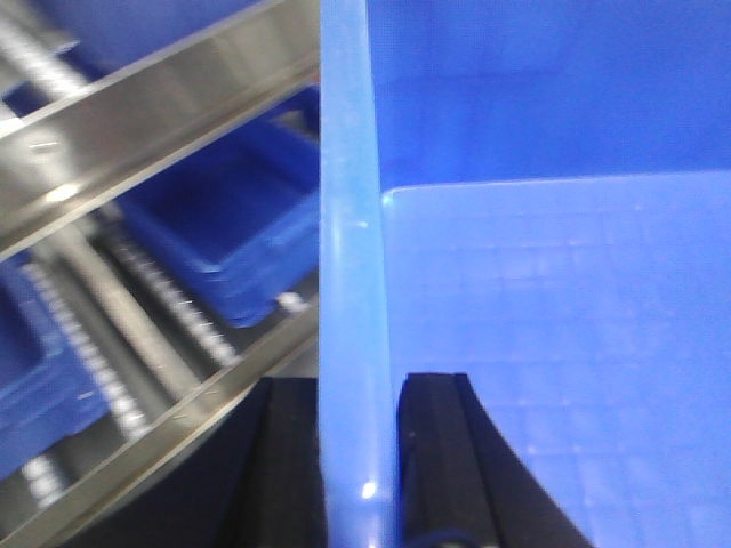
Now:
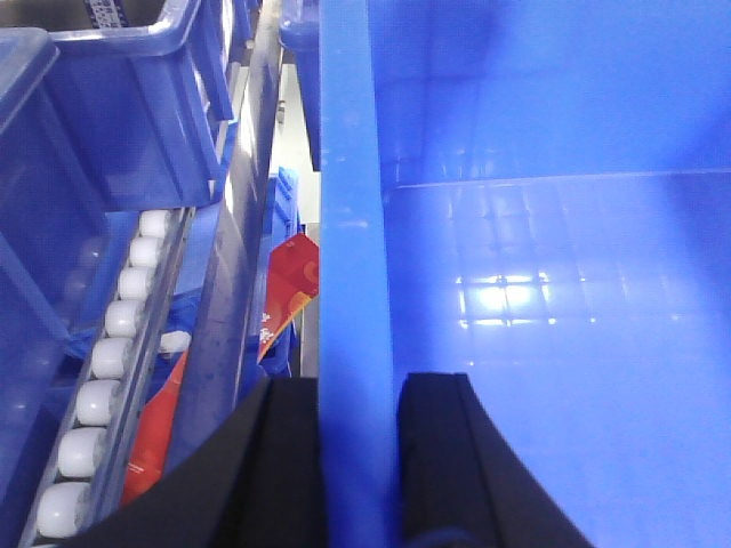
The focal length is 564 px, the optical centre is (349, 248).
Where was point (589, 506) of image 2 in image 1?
[616, 317]
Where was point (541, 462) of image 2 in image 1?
[578, 285]
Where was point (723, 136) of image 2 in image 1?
out of view
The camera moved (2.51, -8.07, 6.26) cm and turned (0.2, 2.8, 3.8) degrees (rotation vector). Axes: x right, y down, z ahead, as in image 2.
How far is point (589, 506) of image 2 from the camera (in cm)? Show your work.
Match in image 1: (616, 317)
Lens distortion: small
With the camera's turn undone = (616, 317) rotated by (-0.2, -2.8, -3.8) degrees = (587, 301)
Shift in y = 301 - 506 = -205 px
Pixels from centre = 301 - 248 = 53 px
Depth = (focal length × move down - pixels from centre × move ahead) / shift = (564 × (-8.07) - 53 × 6.26) / (-205) = (-4551.48 - 331.78) / (-205) = -4883.26 / (-205) = 23.8 cm
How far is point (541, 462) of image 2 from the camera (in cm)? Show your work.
Match in image 1: (578, 285)
Lens distortion: small
With the camera's turn undone = (578, 285) rotated by (-0.2, -2.8, -3.8) degrees = (549, 272)
Shift in y = 272 - 462 = -190 px
Pixels from centre = 272 - 248 = 24 px
Depth = (focal length × move down - pixels from centre × move ahead) / shift = (564 × (-8.07) - 24 × 6.26) / (-190) = (-4551.48 - 150.24) / (-190) = -4701.72 / (-190) = 24.7 cm
